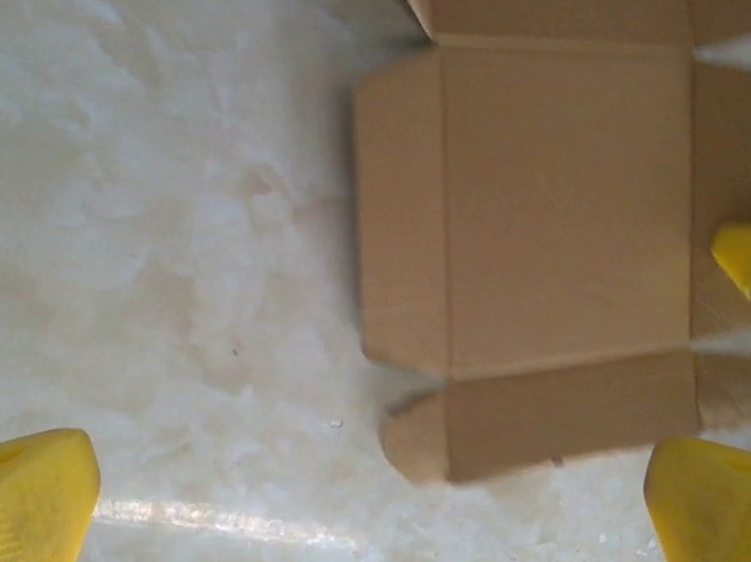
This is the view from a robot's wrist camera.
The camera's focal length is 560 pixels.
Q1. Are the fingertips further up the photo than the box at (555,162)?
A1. No.

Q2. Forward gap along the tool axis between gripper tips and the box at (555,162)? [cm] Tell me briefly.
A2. 18.6 cm in the pointing direction.

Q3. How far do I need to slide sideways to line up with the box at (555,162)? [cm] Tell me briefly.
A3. 8.7 cm to the right or so.

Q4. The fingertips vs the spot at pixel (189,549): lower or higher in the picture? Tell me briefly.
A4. The fingertips are higher in the picture.

